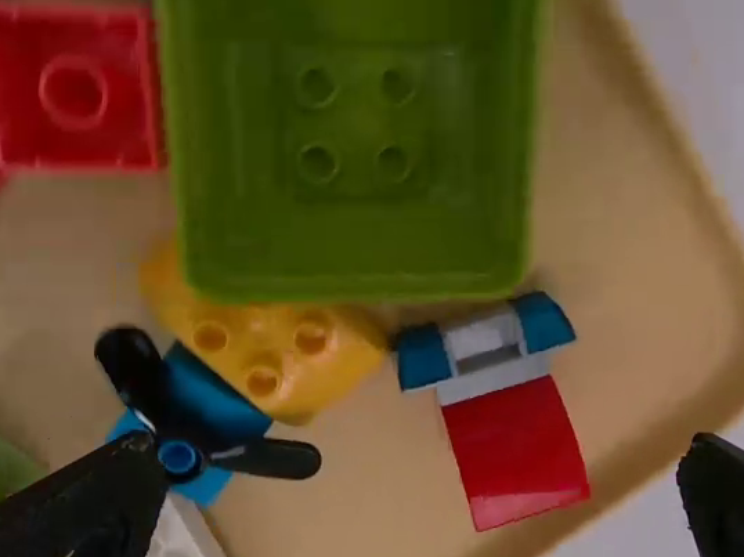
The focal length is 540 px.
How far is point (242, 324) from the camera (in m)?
0.130
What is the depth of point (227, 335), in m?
0.130
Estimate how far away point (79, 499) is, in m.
0.072
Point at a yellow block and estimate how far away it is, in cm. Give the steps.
Pixel: (291, 355)
Opposite edges: (147, 301), (359, 381)
Apparent size = √((359 − 147)² + (381 − 301)²) = 227 px
Real size ≈ 5.6 cm
Depth = focal length × real size ÷ apparent size = 540 × 5.6 ÷ 227 = 13.3 cm
